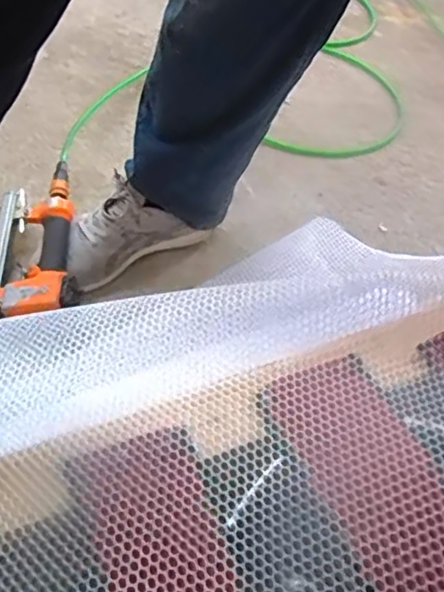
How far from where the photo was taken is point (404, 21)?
4.435ft

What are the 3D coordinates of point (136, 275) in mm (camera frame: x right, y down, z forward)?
(-120, -29, 852)

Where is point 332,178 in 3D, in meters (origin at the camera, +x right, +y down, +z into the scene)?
(0.179, -0.195, 1.025)

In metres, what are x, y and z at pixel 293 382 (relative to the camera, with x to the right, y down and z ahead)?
(0.055, 0.067, 0.499)

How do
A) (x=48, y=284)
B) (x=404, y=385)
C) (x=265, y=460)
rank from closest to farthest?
(x=265, y=460)
(x=404, y=385)
(x=48, y=284)

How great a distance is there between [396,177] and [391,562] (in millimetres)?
759

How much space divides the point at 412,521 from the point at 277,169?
68.5cm

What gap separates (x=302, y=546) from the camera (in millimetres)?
416

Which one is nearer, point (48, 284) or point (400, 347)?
point (400, 347)

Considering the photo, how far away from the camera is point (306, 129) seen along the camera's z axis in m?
1.088

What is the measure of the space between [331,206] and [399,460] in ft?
1.954

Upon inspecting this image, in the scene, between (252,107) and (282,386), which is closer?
(282,386)

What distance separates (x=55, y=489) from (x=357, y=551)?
0.205 m

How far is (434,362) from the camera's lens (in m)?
0.522

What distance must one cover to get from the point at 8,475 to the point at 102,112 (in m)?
0.717

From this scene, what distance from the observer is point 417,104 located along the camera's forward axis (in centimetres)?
125.3

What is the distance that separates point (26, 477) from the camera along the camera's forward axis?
0.430 meters

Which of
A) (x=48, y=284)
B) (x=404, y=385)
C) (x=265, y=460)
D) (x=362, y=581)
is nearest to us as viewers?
(x=362, y=581)

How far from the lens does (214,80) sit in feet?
1.963

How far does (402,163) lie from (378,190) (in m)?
0.104

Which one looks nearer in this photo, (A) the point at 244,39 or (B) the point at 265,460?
(B) the point at 265,460

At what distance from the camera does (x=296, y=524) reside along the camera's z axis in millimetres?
426

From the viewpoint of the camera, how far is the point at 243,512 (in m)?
0.431
